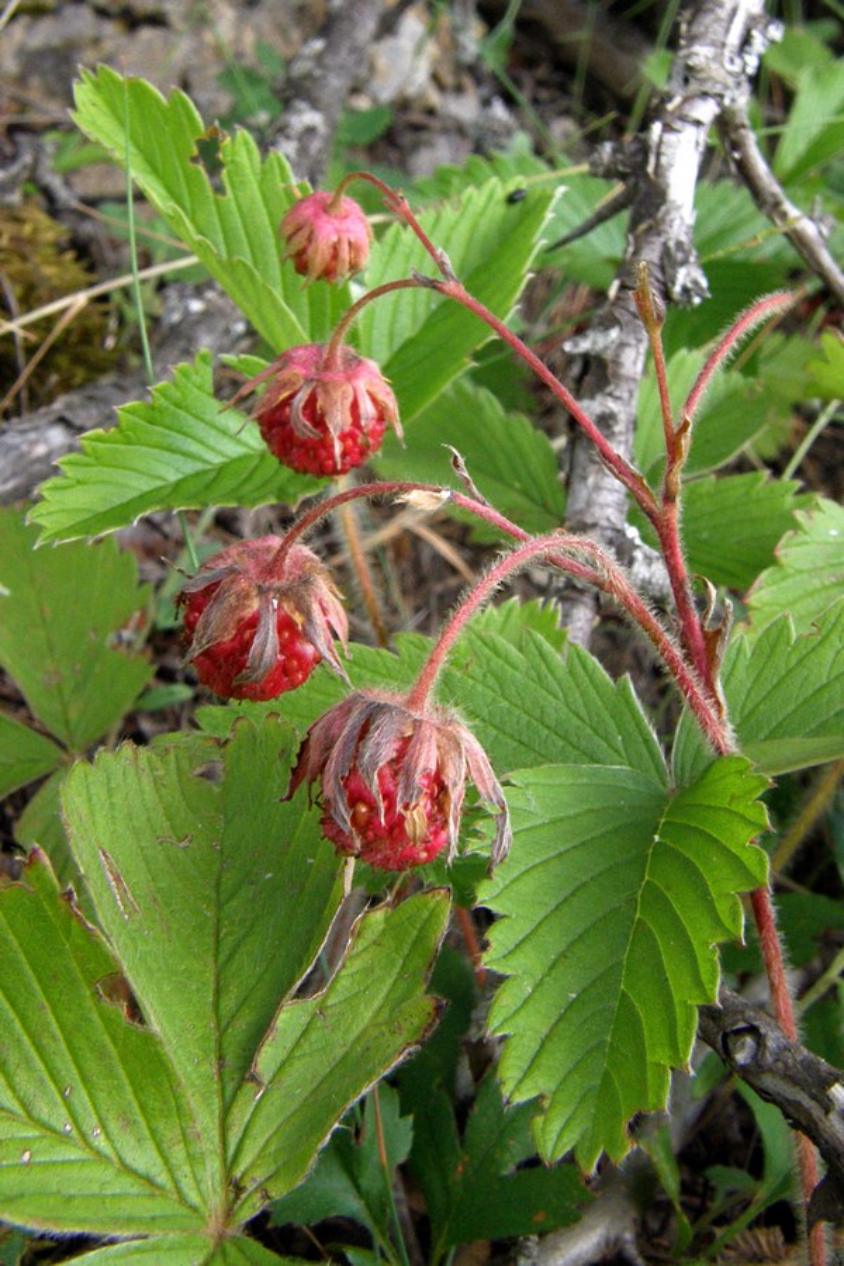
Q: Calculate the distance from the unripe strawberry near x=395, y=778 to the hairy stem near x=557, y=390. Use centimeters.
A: about 4.2 cm
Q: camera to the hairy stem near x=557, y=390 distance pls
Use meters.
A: about 0.155 m
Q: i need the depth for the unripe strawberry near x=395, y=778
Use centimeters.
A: about 13.4 cm
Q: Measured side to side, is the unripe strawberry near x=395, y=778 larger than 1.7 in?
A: no
